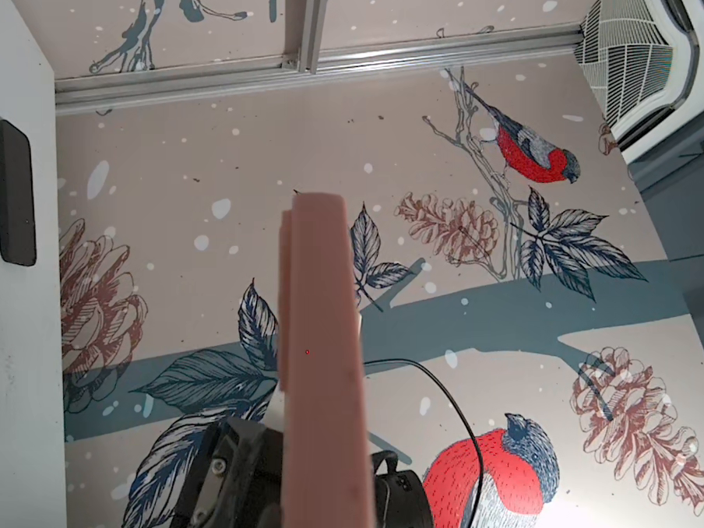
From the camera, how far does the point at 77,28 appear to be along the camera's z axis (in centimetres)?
72.7

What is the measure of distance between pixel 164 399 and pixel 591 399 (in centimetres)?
62.5

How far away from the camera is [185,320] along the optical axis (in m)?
0.77

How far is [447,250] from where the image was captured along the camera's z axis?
0.85m

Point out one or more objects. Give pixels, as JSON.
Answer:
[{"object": "pink case", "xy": [321, 420]}]

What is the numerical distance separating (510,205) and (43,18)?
29.98 inches

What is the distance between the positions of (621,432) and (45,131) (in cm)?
92.8

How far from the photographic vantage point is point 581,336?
0.84m

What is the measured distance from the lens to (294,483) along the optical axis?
64 millimetres

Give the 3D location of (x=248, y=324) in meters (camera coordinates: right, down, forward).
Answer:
(-0.157, 0.082, 0.782)

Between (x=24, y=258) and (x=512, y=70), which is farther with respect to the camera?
(x=512, y=70)

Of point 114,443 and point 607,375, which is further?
point 607,375

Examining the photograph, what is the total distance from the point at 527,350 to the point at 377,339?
0.753 feet

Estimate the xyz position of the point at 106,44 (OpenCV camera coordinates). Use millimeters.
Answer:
(-382, -320, 771)

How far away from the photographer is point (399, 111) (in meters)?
0.92

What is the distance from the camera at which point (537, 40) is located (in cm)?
99.5

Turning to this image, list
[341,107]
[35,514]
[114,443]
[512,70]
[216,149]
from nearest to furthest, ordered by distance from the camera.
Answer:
[35,514] < [114,443] < [216,149] < [341,107] < [512,70]

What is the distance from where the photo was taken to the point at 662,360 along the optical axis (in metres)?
0.85
